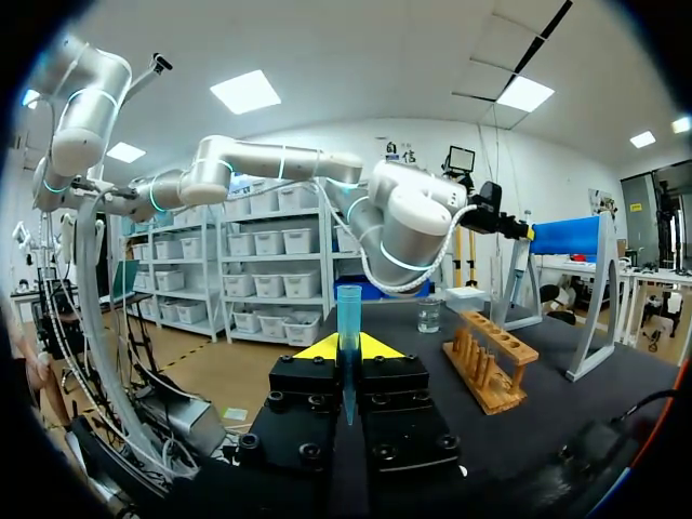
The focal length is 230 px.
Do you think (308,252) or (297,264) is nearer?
(308,252)

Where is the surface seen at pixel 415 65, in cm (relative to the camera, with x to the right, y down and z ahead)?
(60.5, -174.4, 152.7)

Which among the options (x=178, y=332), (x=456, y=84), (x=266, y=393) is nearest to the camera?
(x=266, y=393)

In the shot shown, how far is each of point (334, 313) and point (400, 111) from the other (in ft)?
8.481

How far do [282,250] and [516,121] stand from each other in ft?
11.348

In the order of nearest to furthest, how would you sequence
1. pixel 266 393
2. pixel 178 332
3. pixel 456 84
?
pixel 266 393
pixel 456 84
pixel 178 332

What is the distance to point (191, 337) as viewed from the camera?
214.4cm

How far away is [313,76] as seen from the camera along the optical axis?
5.615 feet

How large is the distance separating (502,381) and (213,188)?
0.721 m

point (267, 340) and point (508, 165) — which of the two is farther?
point (508, 165)

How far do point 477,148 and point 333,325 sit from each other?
2915mm

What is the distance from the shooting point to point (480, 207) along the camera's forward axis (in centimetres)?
39.2

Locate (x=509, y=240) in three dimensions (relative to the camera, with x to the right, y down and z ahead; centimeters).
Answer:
(201.9, -15.3, 238.7)

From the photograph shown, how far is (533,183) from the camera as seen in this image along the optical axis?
92.55 inches

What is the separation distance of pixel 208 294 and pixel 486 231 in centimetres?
259.9

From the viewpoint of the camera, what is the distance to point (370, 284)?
1.961m

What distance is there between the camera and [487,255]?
241.3 cm

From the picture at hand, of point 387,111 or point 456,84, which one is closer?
point 456,84

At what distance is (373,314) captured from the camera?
787 mm

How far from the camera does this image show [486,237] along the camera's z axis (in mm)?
2416

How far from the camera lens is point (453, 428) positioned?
0.201m

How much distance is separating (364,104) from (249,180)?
171.5 centimetres

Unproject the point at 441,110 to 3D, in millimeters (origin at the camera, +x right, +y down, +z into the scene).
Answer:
(1121, -1749, 2257)
